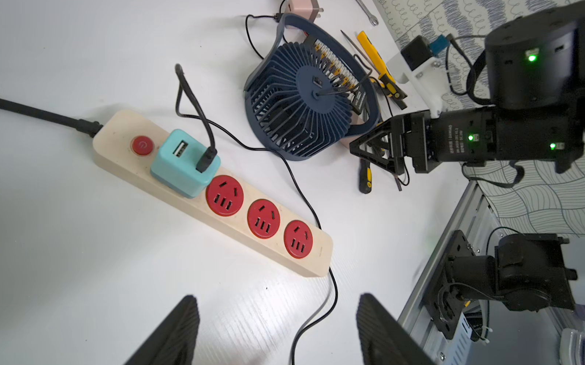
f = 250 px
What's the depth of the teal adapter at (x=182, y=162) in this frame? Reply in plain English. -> It's 16.8 centimeters away.
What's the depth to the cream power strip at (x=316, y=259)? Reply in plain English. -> Looks like 27.1 centimeters.
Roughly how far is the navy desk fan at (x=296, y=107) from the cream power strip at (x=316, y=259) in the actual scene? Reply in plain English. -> It's about 15.7 centimeters.
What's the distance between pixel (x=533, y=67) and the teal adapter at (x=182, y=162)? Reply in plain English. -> Just about 28.2 centimeters.
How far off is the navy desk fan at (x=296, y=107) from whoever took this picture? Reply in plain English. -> It's about 27.3 centimeters away.
